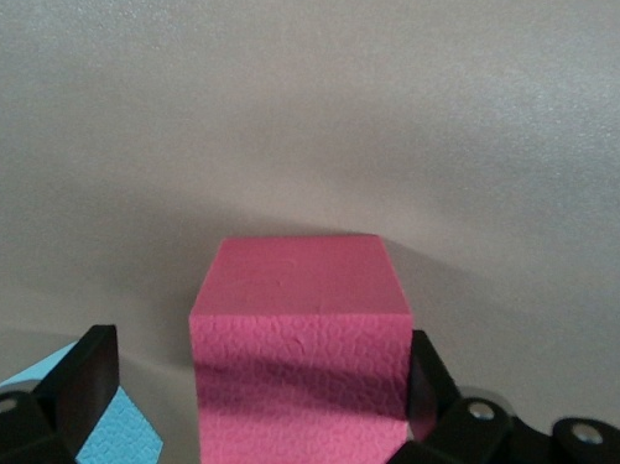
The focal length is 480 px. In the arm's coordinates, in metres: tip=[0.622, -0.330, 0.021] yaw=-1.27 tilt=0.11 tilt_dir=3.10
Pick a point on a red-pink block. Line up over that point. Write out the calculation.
Red-pink block: pixel (301, 345)
Spot straight below the gripper: (259, 353)
Offset right in the image ≈ 0.015 m
Offset up in the image ≈ 0.022 m
Image right, in the arm's axes = (cos(yaw), sin(yaw)) = (cos(-1.27), sin(-1.27)) = (0.296, -0.955)
Image up, in the arm's axes = (-sin(yaw), cos(yaw)) = (0.955, 0.296)
Move = offset right * image right + offset up * image up = 0.015 * (0.296, -0.955) + 0.022 * (0.955, 0.296) = (0.025, -0.008) m
Goal = tip + move = (0.622, -0.330) + (0.025, -0.008) = (0.647, -0.338) m
Distance to move = sqrt(0.025^2 + (-0.008)^2) = 0.026 m
Lined up to begin with (within 0.02 m)? 0.026 >= 0.02, so no
